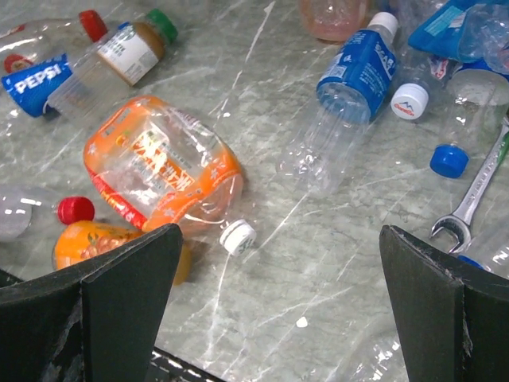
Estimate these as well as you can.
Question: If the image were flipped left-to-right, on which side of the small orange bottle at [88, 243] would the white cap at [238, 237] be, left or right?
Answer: left

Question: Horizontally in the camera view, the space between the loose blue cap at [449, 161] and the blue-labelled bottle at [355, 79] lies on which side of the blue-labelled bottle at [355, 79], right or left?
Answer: right

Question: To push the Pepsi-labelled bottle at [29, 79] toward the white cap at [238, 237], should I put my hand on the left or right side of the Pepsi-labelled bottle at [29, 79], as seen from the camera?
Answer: left

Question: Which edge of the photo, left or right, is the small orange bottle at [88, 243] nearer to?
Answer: left

